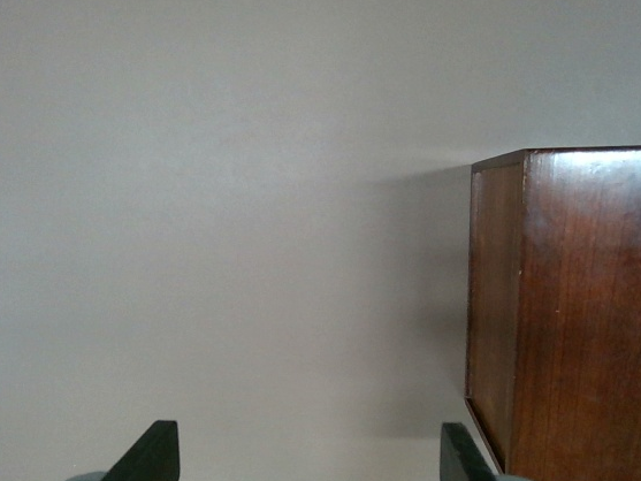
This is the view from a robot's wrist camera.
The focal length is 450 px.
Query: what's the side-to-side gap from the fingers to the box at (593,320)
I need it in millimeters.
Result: 253 to the right
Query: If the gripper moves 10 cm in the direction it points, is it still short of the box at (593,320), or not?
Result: yep
